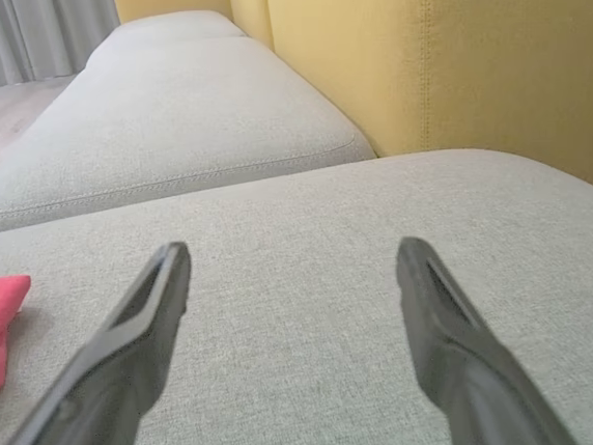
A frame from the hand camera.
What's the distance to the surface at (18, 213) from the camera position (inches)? Approximately 24.3 in
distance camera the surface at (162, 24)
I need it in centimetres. Approximately 214.5 cm
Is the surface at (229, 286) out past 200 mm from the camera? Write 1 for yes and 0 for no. 1
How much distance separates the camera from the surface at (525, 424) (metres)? Approximately 0.067 m
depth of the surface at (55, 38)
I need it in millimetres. Approximately 3393 mm
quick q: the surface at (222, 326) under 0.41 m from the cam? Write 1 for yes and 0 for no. 1
